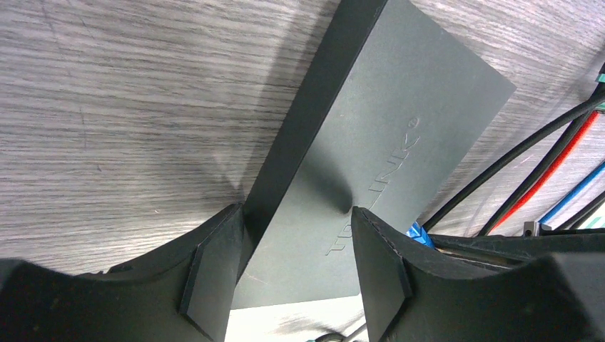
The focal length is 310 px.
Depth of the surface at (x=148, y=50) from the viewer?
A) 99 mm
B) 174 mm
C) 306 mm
A
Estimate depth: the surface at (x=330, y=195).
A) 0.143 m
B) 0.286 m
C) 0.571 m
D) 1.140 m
A
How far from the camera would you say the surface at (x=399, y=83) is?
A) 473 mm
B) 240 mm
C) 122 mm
C
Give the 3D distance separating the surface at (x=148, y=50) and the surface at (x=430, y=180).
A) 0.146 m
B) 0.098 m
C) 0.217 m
A
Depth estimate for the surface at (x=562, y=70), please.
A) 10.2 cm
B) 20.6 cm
B
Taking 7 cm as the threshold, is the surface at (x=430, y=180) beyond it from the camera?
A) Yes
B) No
A
